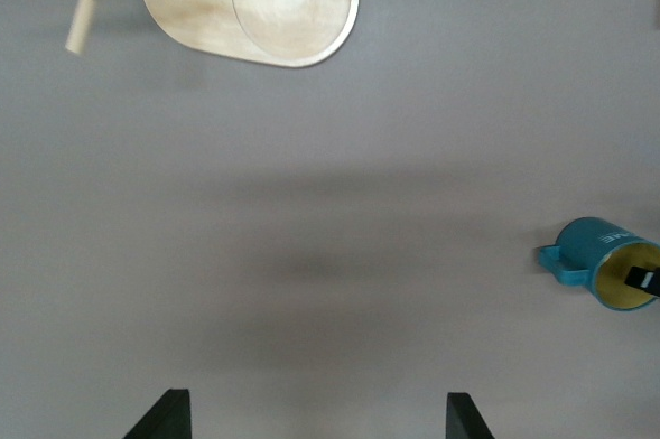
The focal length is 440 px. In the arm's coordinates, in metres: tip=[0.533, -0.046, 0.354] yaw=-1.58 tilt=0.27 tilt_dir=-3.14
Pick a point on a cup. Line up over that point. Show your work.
Cup: pixel (594, 253)
Spot straight below the gripper: (335, 179)
Error right in the image ~ 0.269 m
Error up in the image ~ -0.067 m
Image right, in the arm's axes = (cos(yaw), sin(yaw)) = (cos(-1.58), sin(-1.58)) = (-0.009, -1.000)
Image up, in the arm's axes = (-sin(yaw), cos(yaw)) = (1.000, -0.009)
Move = error right * image right + error up * image up = 0.269 * (-0.009, -1.000) + (-0.067) * (1.000, -0.009) = (-0.069, -0.268) m
New position = tip + move = (0.533, -0.046) + (-0.069, -0.268) = (0.464, -0.314) m
Distance to move = sqrt((-0.069)**2 + (-0.268)**2) = 0.277 m
Lined up to begin with (within 0.02 m)? 0.277 >= 0.02, so no
